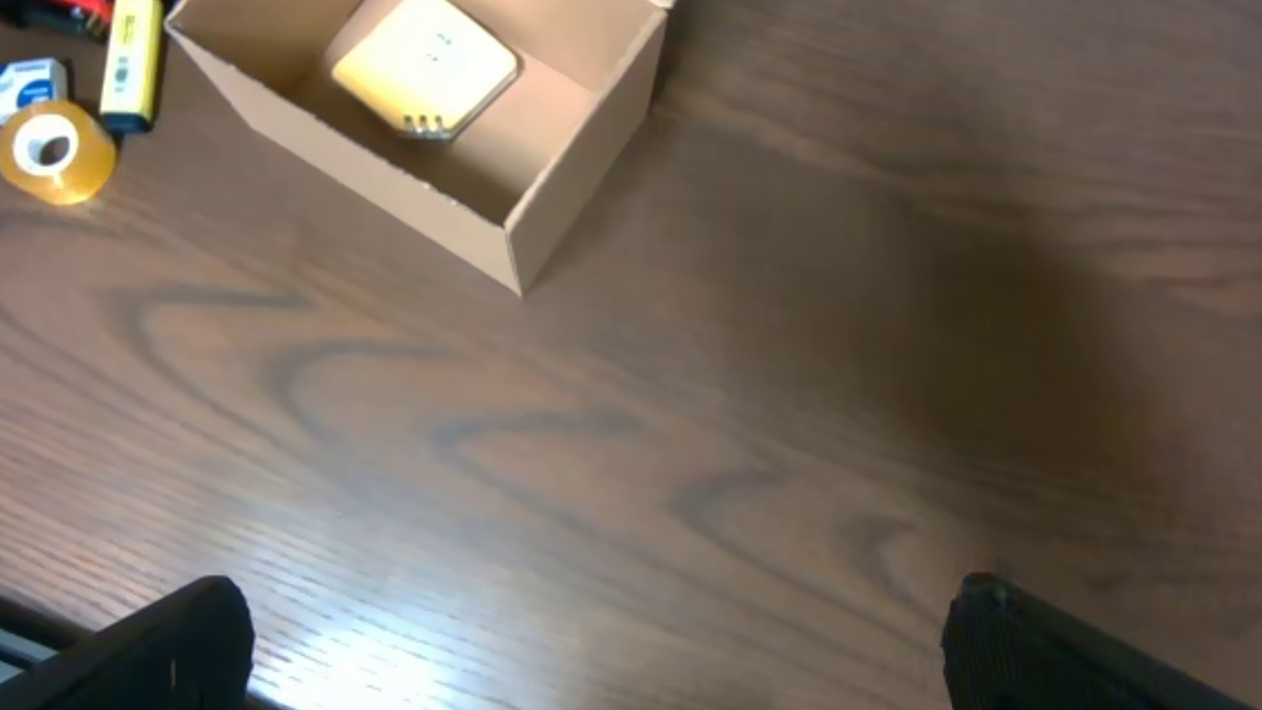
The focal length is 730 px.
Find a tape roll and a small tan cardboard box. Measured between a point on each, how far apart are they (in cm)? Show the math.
Tape roll: at (57, 153), depth ≈ 41.4 cm
Small tan cardboard box: at (490, 192), depth ≈ 42.3 cm
Offset across the image ≈ 24.9 cm
Depth offset = 42.3 − 41.4 = 0.9 cm
Distance = √(offset across the image² + depth offset²) = √(24.9² + 0.9²) = 24.9 cm
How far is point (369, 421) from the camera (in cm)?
39.8
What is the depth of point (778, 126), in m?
0.435
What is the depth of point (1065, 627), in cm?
7.7
